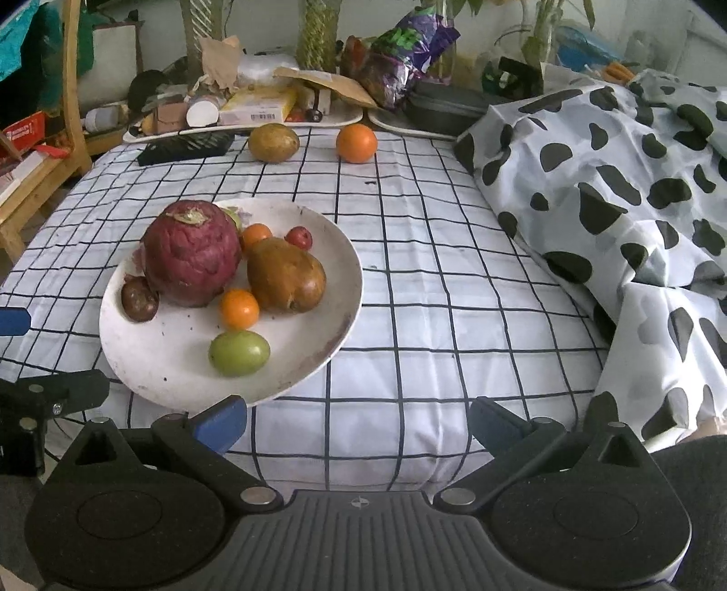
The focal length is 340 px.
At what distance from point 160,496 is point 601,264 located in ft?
1.083

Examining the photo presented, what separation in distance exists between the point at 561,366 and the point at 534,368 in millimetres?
30

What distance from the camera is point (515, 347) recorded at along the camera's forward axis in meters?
0.250

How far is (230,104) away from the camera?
1.501 ft

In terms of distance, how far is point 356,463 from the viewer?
199mm

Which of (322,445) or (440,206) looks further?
(440,206)

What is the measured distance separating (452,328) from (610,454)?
7.52 inches

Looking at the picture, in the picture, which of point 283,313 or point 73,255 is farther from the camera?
point 73,255

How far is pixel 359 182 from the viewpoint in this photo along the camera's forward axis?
1.228ft

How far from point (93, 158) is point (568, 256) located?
117.1 cm

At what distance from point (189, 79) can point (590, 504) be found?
31.83 inches

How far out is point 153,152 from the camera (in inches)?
15.69

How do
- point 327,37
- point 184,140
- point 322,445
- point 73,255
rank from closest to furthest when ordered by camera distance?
point 322,445 → point 73,255 → point 184,140 → point 327,37

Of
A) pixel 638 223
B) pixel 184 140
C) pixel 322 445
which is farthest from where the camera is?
pixel 184 140

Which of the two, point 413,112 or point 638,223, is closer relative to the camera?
point 638,223

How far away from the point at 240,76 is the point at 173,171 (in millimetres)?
260

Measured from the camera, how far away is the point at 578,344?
0.257m

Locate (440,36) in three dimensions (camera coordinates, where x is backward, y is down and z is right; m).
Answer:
(-0.414, -0.468, 0.135)

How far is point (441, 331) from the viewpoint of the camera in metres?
0.254

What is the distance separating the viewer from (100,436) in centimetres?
6.6

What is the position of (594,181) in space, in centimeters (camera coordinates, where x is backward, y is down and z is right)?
(-29.7, -15.4, 26.6)

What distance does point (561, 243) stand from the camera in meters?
0.292

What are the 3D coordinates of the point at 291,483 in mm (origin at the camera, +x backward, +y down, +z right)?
(-194, 105, -43)
